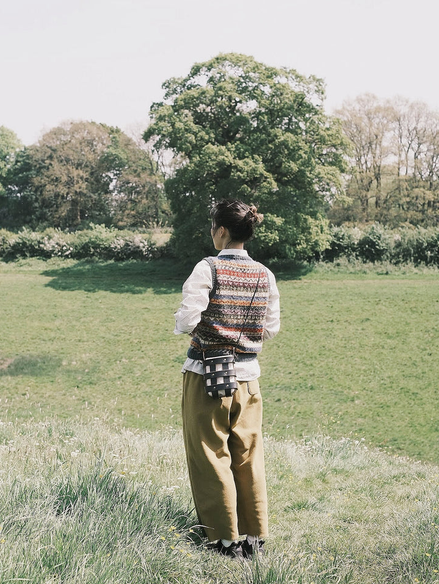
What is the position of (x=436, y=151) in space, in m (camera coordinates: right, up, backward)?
(15.51, 10.03, -40.52)

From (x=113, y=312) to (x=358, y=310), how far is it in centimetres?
895

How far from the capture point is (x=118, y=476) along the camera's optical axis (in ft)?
12.0

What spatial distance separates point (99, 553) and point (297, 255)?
84.6ft

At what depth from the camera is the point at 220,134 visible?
25.9 metres

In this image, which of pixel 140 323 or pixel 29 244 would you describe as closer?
pixel 140 323

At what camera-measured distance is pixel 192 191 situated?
2630 centimetres

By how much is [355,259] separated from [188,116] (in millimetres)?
10588

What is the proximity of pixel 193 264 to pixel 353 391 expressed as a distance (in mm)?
15333

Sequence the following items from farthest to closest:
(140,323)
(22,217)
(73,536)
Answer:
(22,217)
(140,323)
(73,536)

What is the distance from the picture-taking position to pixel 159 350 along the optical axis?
56.4 feet

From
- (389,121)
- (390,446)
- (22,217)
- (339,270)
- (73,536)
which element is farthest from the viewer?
(22,217)

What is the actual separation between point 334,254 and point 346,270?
175cm

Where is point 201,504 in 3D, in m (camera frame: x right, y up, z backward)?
(-0.10, -1.19, -3.18)

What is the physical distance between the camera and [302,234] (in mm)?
25450

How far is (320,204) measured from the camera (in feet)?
88.8

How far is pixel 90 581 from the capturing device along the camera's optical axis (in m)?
2.41

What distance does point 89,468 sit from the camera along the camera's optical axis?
12.6ft

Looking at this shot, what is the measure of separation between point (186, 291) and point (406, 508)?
8.34ft

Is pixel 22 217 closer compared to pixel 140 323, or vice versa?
pixel 140 323

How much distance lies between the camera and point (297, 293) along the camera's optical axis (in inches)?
914

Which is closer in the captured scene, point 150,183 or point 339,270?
point 339,270

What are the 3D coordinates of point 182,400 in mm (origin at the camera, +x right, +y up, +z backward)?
(-224, -663, -3458)
